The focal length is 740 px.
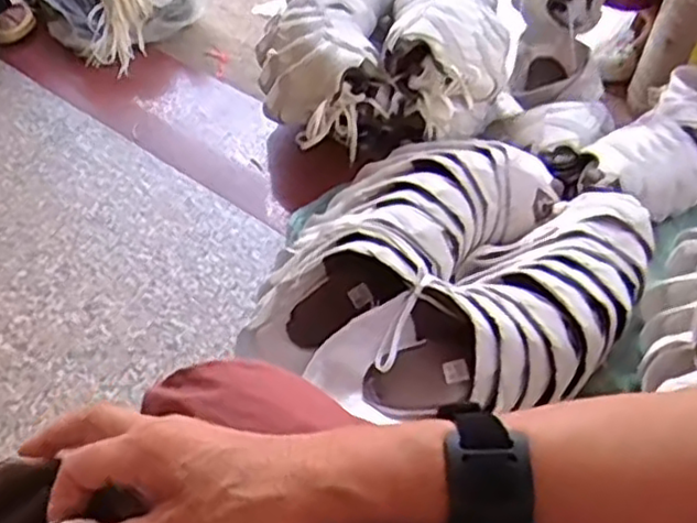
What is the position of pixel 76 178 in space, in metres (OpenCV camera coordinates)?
(-0.460, -0.139, 1.212)

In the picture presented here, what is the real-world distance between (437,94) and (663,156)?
37.1cm

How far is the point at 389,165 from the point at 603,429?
80.1 centimetres

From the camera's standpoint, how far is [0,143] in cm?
127.2

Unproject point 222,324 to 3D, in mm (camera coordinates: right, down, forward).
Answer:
(-175, 87, 1022)

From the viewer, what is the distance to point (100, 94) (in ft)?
4.529

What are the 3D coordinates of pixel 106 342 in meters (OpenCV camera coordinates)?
(-0.330, 0.111, 0.991)

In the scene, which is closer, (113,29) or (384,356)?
(384,356)

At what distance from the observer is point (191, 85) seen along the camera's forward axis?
4.599 feet

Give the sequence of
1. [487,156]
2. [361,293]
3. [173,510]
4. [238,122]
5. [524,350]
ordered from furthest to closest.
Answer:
[238,122] → [487,156] → [361,293] → [524,350] → [173,510]

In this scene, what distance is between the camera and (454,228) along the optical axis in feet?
3.259

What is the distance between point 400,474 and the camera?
1.073 ft

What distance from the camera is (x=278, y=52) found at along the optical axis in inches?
45.80

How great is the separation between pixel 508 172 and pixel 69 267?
2.153 ft

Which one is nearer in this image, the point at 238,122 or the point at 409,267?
the point at 409,267

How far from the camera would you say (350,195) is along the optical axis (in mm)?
1056

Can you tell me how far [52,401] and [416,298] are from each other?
481mm

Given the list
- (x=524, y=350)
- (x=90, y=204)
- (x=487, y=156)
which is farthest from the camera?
(x=90, y=204)

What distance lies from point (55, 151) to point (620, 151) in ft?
3.100

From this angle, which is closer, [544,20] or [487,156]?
[487,156]

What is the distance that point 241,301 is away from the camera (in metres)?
1.047

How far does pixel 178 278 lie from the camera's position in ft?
3.520

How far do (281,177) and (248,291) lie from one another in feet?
1.017
